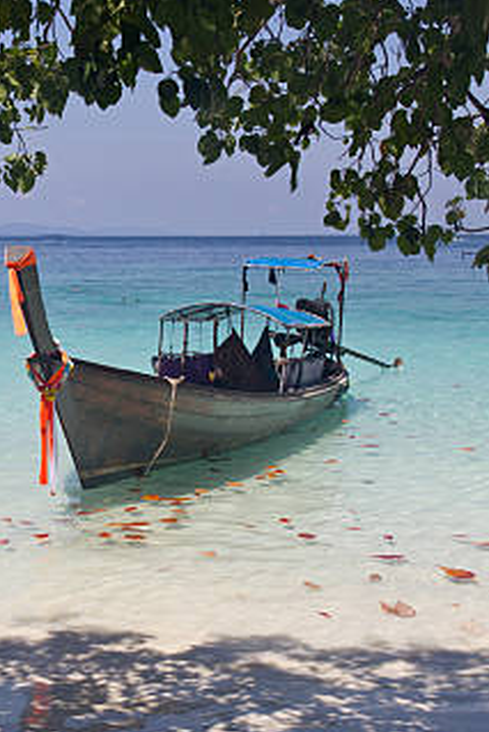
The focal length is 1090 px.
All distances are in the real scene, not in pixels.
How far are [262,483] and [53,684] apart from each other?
321 inches

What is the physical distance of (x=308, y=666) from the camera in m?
8.25

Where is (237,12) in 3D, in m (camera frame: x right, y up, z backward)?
(-0.03, 1.67, -5.16)

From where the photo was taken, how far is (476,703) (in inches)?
293

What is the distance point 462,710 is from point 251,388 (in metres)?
11.2

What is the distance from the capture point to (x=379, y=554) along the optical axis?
12012mm

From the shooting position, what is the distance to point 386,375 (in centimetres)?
2953

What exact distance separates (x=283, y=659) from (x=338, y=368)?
14364 millimetres

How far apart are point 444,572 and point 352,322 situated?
39029 mm

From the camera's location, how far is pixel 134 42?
436 cm

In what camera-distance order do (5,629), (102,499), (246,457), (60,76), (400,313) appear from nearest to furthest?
(60,76), (5,629), (102,499), (246,457), (400,313)

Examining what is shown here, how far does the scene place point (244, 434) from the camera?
17.3 m

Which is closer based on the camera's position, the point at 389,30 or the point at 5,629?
the point at 389,30

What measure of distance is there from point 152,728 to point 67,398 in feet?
25.7

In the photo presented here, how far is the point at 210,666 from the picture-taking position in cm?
815

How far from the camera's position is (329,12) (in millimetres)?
5498

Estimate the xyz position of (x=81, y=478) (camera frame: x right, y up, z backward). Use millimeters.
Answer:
(-2211, -1527, -14678)

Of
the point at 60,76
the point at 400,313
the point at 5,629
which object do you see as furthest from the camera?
the point at 400,313

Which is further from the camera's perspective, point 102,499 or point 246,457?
point 246,457

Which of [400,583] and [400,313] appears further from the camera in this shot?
[400,313]

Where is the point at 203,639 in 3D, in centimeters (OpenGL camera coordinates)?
(-34, -223, -887)

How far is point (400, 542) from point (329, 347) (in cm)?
951

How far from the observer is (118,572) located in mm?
10863
